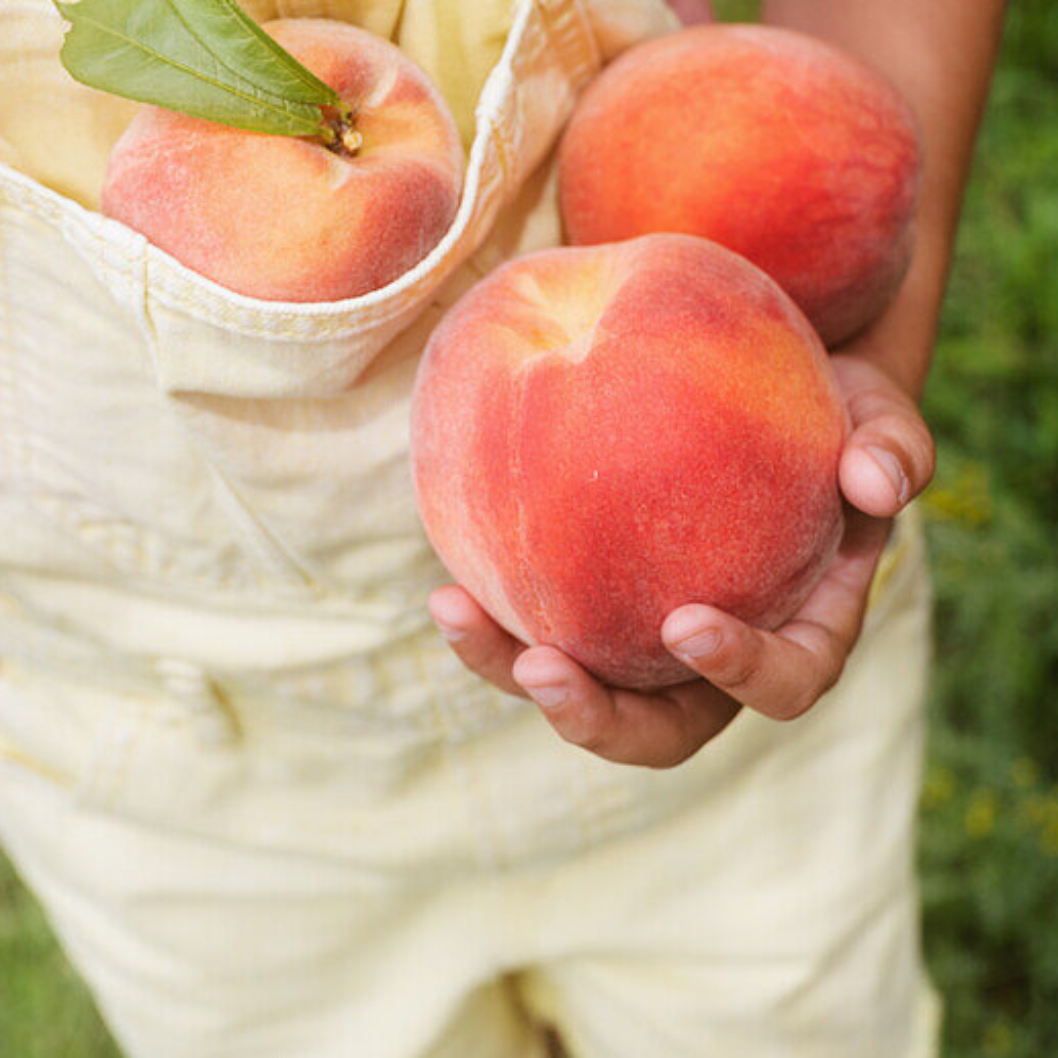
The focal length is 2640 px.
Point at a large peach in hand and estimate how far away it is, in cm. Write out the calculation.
Pixel: (631, 449)
Opposite edges: (414, 404), (838, 494)
Apparent span = √((838 - 414)² + (494 - 404)²) = 433 px
True span ≈ 8.6 cm
Depth = focal length × true span / apparent span = 2640 × 8.6 / 433 = 52.4 cm
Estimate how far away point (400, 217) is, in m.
0.52
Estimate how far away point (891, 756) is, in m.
0.73
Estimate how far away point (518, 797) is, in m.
0.68
